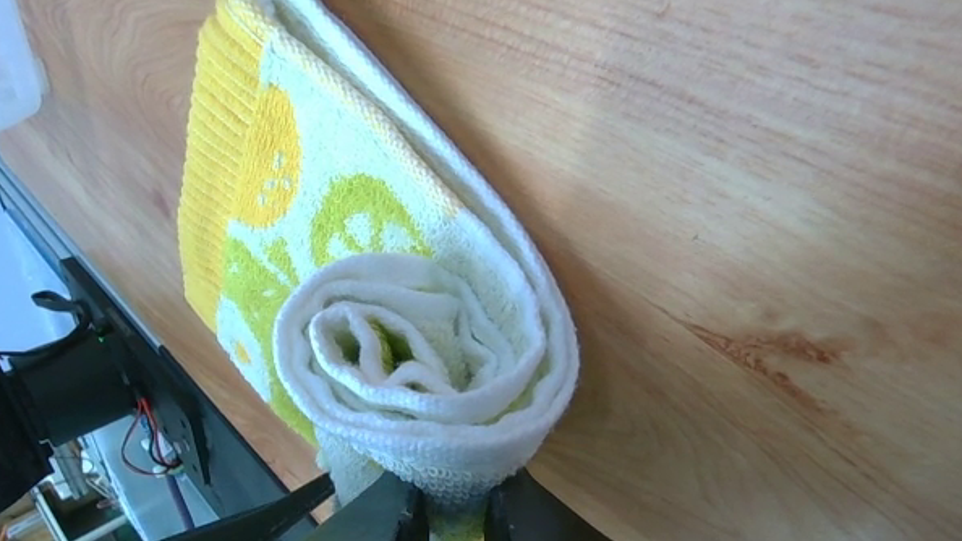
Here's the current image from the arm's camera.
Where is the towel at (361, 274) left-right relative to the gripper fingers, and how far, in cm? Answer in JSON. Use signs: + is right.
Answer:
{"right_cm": -1.9}
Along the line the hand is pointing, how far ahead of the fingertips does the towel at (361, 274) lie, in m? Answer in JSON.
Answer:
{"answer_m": 0.013}
